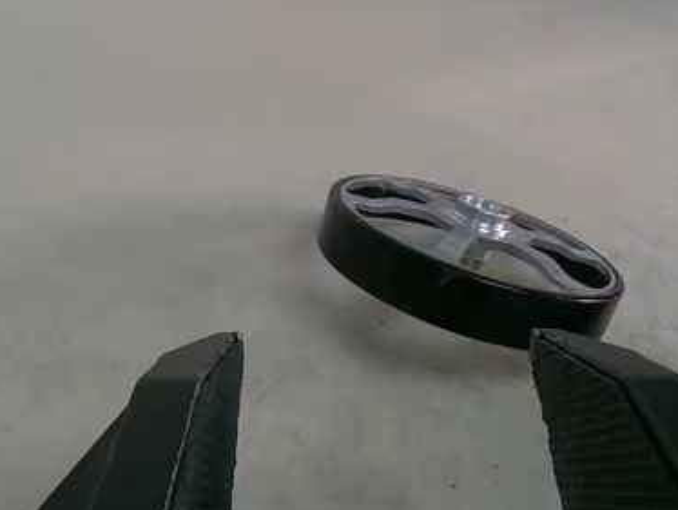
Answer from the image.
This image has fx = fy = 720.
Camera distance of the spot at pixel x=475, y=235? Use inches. It's roughly 7.6 in from the lens.
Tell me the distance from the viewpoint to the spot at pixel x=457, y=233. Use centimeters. 19.2 cm.
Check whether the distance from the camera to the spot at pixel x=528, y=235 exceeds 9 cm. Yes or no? yes
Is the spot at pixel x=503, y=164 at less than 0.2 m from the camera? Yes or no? no
